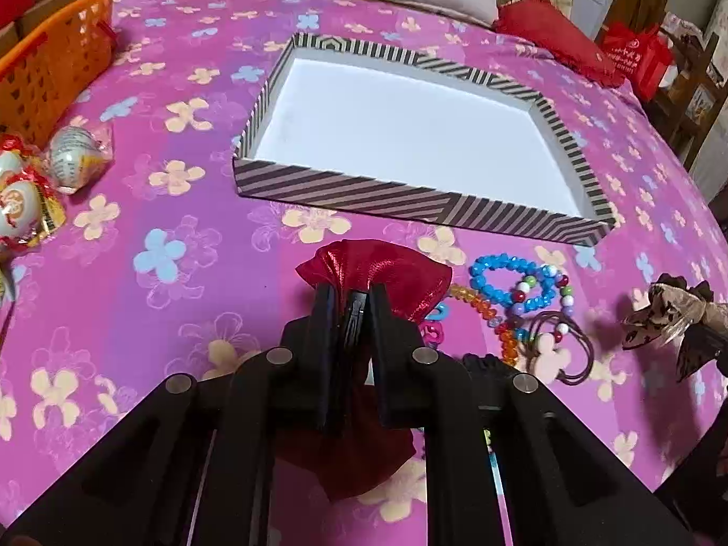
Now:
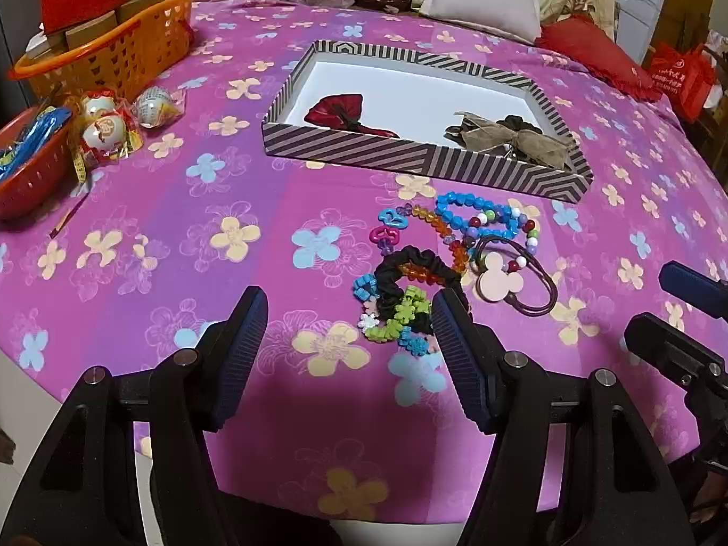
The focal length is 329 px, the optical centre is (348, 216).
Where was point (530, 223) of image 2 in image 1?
[564, 280]
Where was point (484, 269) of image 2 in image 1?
[537, 353]
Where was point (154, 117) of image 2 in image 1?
[74, 178]
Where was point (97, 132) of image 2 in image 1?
[5, 212]
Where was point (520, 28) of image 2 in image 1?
[477, 9]
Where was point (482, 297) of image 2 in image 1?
hidden
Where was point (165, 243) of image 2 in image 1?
[139, 392]
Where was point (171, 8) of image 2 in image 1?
[87, 8]
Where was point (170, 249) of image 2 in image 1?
hidden
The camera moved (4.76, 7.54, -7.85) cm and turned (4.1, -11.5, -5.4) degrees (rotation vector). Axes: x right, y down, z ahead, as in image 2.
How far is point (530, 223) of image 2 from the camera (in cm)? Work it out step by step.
Match in image 1: (564, 280)
Lens distortion: too large to triangulate
Estimated depth ≈ 25.2 cm
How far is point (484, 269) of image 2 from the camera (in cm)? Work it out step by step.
Match in image 1: (537, 353)
Lens distortion: too large to triangulate
Estimated depth ≈ 21.9 cm
